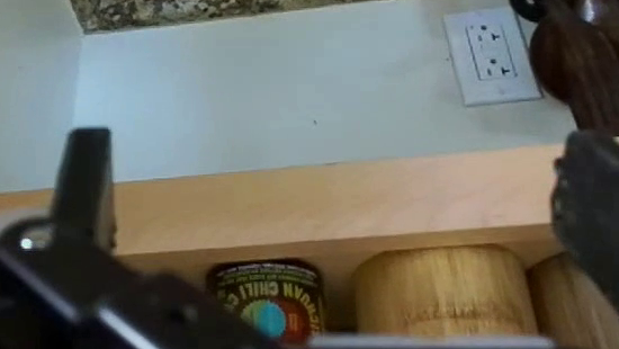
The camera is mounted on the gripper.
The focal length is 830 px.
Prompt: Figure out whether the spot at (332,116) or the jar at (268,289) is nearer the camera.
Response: The jar at (268,289).

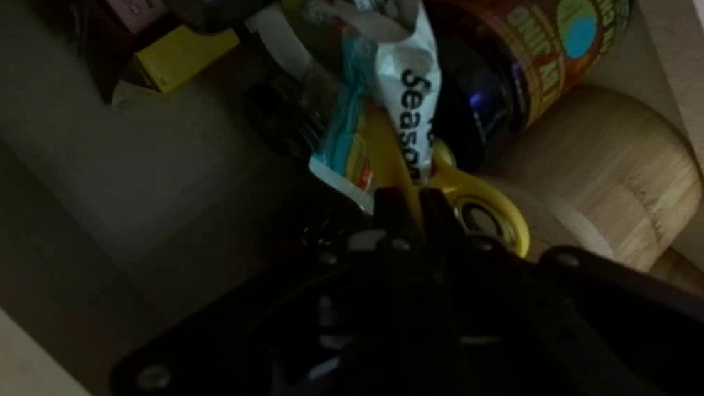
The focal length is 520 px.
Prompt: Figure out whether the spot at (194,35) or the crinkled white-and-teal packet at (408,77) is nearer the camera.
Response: The crinkled white-and-teal packet at (408,77).

